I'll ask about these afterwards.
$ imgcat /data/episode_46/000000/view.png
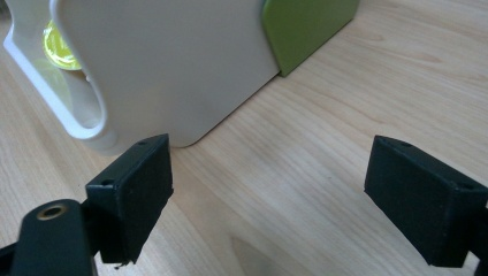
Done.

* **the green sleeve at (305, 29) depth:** 18.9 centimetres
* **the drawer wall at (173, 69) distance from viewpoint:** 12.3 centimetres
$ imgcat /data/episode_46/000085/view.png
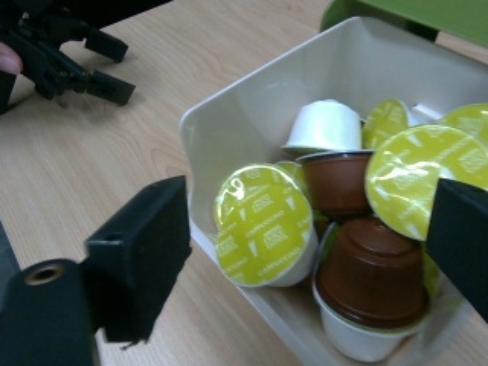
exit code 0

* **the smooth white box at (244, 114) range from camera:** 18.5 centimetres
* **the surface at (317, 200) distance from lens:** 17.0 centimetres
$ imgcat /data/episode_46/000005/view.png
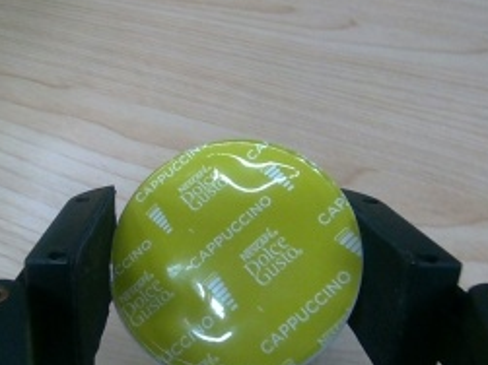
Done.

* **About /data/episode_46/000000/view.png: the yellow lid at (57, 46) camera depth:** 17.3 centimetres
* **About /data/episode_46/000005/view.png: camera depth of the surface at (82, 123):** 17.4 centimetres
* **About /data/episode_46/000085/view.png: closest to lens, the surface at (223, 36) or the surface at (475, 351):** The surface at (475, 351)
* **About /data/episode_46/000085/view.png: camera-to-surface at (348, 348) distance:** 15.0 centimetres
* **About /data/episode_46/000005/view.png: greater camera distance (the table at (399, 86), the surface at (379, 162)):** The table at (399, 86)
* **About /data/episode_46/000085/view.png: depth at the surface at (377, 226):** 14.1 centimetres
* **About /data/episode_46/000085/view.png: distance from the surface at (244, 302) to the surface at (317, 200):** 8.9 centimetres
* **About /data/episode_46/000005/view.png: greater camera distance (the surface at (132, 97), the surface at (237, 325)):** The surface at (132, 97)
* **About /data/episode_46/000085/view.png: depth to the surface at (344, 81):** 21.7 centimetres
